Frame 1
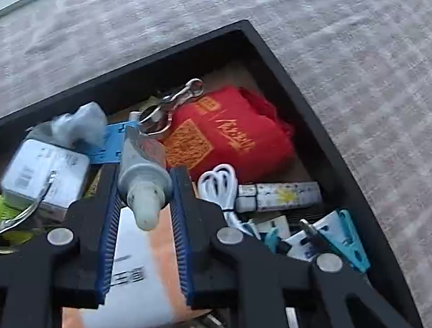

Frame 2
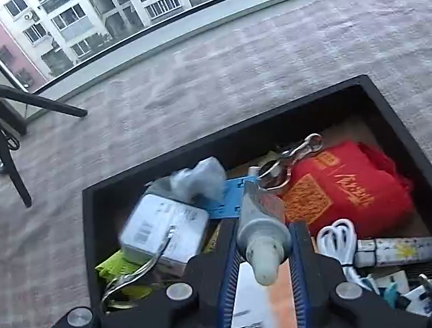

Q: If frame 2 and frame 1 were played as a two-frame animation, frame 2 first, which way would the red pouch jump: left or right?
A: left
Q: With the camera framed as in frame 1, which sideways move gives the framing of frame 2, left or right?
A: left
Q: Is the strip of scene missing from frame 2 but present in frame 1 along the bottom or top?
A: bottom
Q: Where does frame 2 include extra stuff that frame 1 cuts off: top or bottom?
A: top
